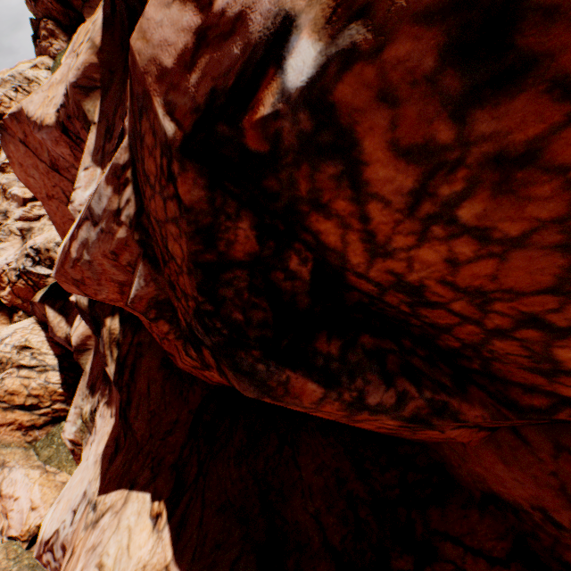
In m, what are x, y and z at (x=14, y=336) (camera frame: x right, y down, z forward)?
(-25.44, 4.82, 26.83)

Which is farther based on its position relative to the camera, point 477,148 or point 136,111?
point 136,111

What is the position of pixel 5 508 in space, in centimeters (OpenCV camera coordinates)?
(-2175, 1738, 2220)

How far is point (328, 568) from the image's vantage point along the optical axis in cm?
638

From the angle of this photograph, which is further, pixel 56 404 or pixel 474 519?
pixel 56 404

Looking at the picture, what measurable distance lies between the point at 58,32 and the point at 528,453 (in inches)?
3043

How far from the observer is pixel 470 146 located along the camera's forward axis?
208cm

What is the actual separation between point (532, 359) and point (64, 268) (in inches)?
398

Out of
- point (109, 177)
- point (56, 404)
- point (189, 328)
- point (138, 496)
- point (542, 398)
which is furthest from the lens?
point (56, 404)

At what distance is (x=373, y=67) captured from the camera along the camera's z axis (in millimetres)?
1929

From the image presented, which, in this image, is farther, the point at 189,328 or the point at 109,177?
the point at 109,177

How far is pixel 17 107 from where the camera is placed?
19.1m

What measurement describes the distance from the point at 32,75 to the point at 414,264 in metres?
68.3

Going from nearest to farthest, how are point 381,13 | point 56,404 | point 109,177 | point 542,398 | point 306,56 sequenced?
point 381,13, point 306,56, point 542,398, point 109,177, point 56,404

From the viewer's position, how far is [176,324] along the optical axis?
6.43 meters

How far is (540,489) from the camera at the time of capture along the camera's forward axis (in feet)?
15.4

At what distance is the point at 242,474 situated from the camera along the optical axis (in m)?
7.89

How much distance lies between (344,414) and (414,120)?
14.8 ft

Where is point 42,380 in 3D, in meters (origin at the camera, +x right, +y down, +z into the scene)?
(-22.05, 8.62, 25.89)

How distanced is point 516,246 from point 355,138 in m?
1.68

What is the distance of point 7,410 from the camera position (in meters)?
24.8

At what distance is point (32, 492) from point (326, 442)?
27.4m

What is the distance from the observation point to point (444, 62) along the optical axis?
1780 millimetres
